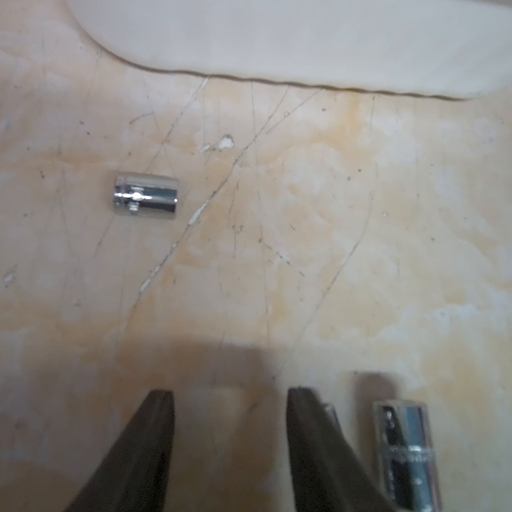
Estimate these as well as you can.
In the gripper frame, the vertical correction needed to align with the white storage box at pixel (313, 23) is 0.093 metres up.
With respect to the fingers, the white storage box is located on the right.
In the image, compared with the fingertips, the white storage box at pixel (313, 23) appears higher.
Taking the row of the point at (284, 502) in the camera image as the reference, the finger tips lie above it.
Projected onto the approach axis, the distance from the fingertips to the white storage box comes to 0.062 metres.
